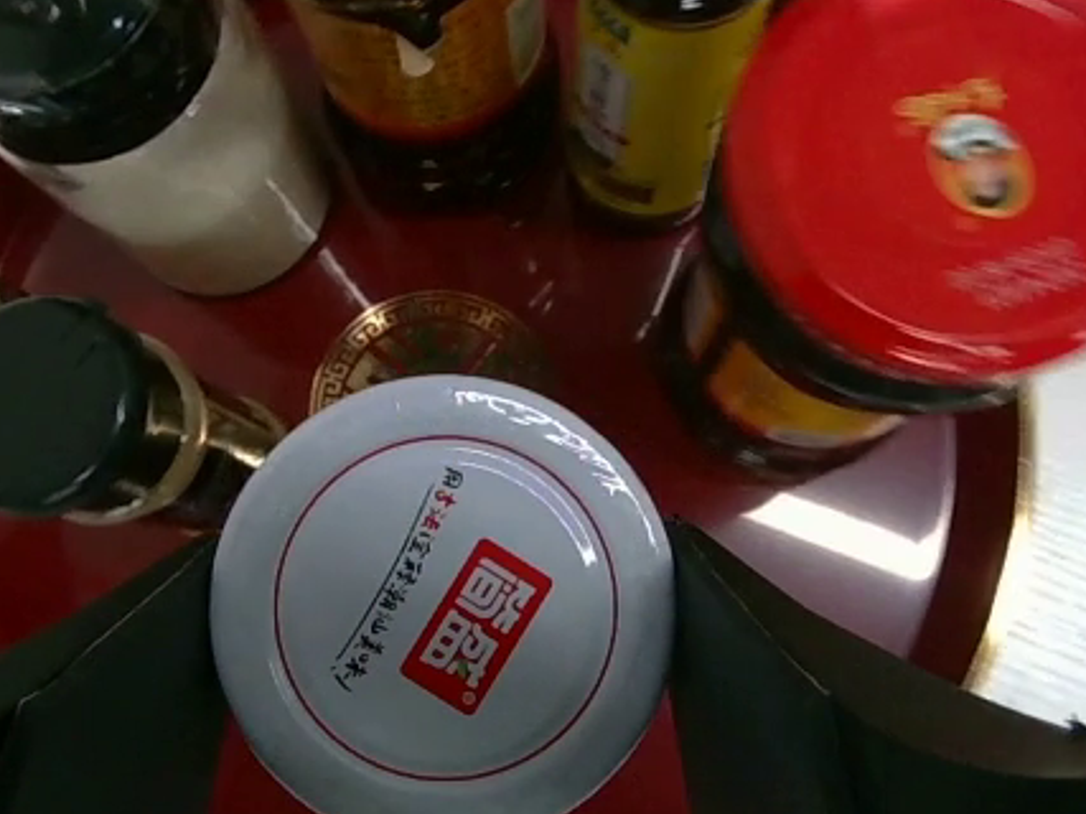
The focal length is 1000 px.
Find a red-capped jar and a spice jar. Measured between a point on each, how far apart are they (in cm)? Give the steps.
Red-capped jar: pixel (949, 197), depth ≈ 13.9 cm
Spice jar: pixel (67, 415), depth ≈ 17.7 cm
Offset across the image ≈ 14.2 cm
Depth offset = 17.7 - 13.9 = 3.8 cm
Distance = √(offset across the image² + depth offset²) = √(14.2² + 3.8²) = 14.7 cm
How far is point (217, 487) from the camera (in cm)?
22.8
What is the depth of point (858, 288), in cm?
13.9
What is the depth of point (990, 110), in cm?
14.1
